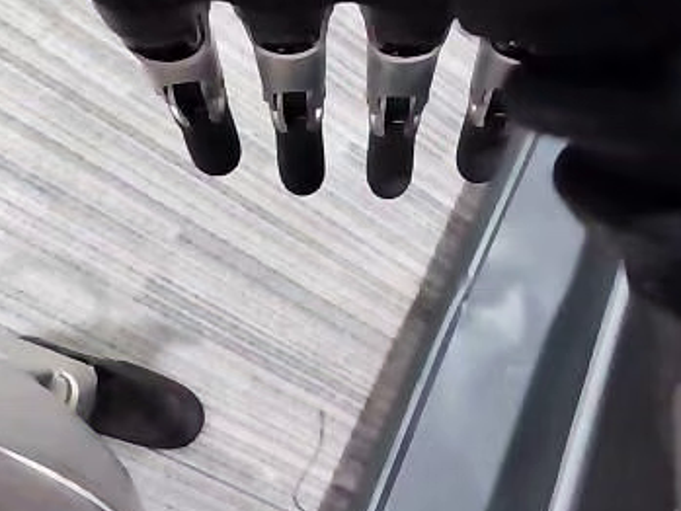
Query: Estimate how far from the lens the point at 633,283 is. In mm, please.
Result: 71
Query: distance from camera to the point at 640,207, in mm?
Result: 63
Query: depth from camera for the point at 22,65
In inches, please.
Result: 23.4
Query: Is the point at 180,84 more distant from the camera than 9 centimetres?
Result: Yes
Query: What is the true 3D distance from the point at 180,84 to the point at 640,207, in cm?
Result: 11.1
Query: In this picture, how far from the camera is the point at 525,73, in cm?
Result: 6.8
